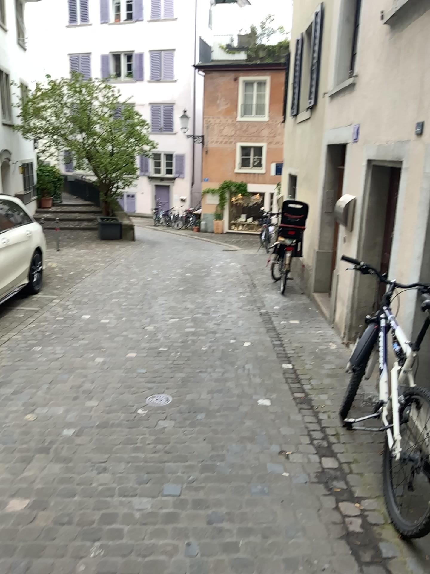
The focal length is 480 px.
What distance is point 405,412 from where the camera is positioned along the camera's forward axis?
248 cm

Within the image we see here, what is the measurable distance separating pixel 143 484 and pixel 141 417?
754mm

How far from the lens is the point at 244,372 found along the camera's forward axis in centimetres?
399

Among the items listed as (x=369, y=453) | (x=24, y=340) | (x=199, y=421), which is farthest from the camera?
(x=24, y=340)

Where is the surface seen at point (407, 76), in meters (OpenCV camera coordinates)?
(1.42, -1.50, 3.50)

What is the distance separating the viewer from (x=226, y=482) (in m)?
2.50

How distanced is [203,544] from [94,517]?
539 millimetres

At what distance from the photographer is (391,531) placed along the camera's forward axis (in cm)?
215

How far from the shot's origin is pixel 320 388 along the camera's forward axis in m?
3.69

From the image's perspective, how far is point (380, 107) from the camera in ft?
12.1

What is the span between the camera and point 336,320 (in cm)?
496

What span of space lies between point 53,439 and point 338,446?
1726 mm

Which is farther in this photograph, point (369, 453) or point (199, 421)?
point (199, 421)

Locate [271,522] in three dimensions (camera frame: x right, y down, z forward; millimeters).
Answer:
(263, 1115, 2199)

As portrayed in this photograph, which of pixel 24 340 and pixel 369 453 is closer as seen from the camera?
pixel 369 453

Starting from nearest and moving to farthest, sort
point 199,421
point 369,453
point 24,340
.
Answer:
point 369,453, point 199,421, point 24,340

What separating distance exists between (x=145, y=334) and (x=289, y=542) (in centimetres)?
314

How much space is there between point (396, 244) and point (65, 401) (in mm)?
2936

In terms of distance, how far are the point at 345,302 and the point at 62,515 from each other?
134 inches

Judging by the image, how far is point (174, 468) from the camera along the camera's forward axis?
8.59 ft

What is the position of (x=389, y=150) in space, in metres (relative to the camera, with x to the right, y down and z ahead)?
(1.33, -0.99, 3.61)

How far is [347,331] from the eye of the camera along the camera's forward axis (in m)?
4.75
